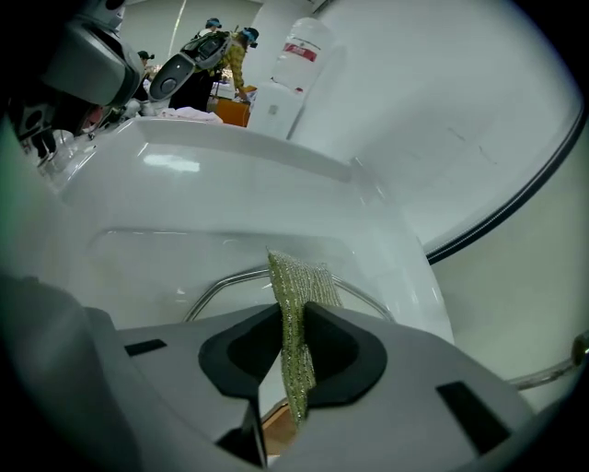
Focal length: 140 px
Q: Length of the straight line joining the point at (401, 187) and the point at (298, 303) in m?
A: 0.301 metres
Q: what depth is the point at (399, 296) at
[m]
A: 0.181 metres
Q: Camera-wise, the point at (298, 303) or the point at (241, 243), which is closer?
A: the point at (298, 303)
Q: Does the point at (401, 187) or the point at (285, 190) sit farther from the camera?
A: the point at (401, 187)
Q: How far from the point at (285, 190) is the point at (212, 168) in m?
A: 0.108 metres
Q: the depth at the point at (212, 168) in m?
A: 0.159 metres
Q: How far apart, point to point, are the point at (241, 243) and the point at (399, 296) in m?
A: 0.244 metres
